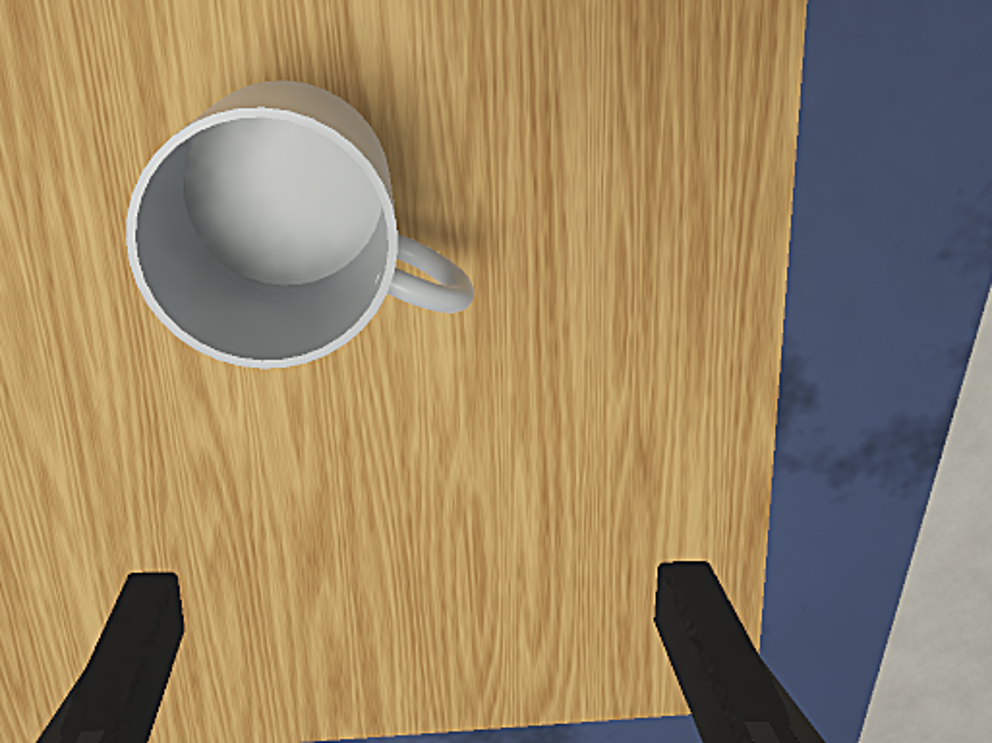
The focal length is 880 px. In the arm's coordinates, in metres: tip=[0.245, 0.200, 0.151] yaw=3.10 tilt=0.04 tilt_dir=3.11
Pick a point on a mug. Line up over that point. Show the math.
Mug: at (277, 231)
Where the gripper would land: (387, 257)
Offset right in the picture ≈ -0.046 m
Offset up in the picture ≈ -0.011 m (as if seen from straight overhead; perspective puts the point's pixel above the landing spot)
Picture right, in the arm's axes = (cos(yaw), sin(yaw)) = (cos(3.10), sin(3.10)) = (-0.999, 0.042)
Picture up, in the arm's axes = (-sin(yaw), cos(yaw)) = (-0.042, -0.999)
Move = offset right * picture right + offset up * picture up = -0.046 * (-0.999, 0.042) + (-0.011) * (-0.042, -0.999) = (0.046, 0.009) m
Goal = tip + move = (0.245, 0.200) + (0.046, 0.009) = (0.291, 0.209) m
Distance to move = sqrt(0.046^2 + 0.009^2) = 0.047 m
Lined up to begin with (within 0.02 m)? 0.047 >= 0.02, so no
